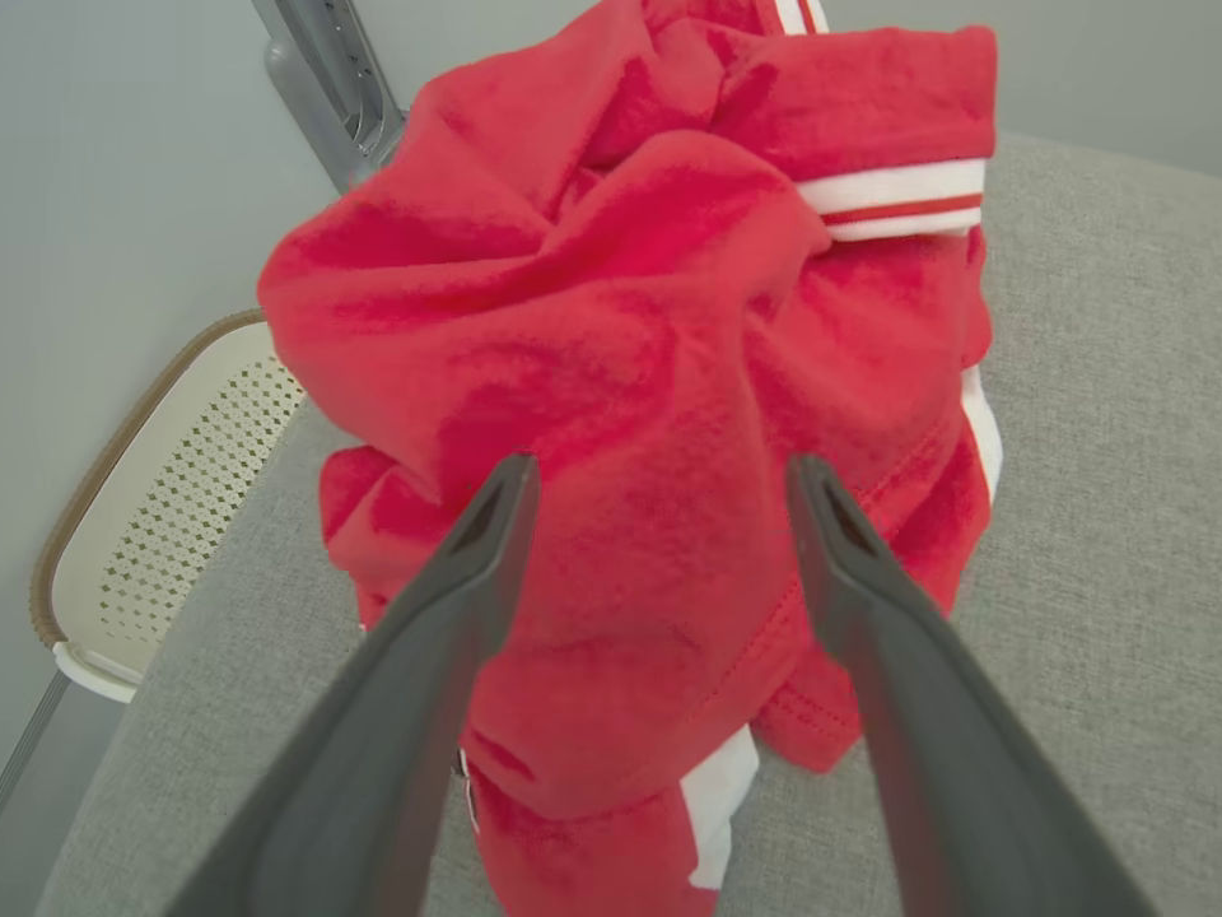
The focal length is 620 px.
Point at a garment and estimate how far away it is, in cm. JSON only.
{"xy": [635, 368], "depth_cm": 11.4}
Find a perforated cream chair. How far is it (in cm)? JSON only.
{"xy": [176, 496], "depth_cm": 50.2}
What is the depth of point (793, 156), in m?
0.159
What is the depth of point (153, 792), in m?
0.188
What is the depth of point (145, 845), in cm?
18.0
